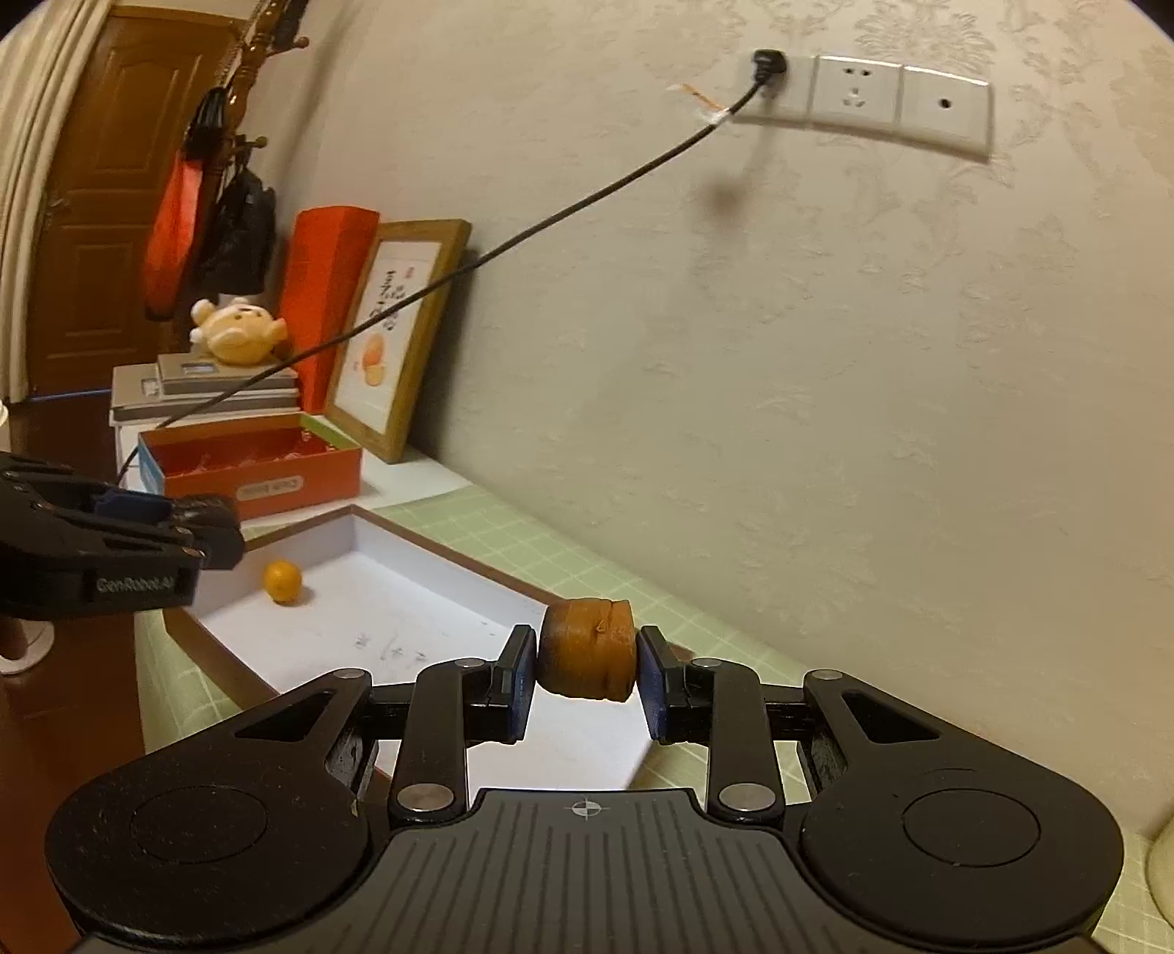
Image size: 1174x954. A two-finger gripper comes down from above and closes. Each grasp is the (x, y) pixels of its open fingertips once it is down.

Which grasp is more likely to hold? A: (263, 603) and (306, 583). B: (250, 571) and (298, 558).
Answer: A

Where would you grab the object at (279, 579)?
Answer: [[258, 609], [308, 577]]

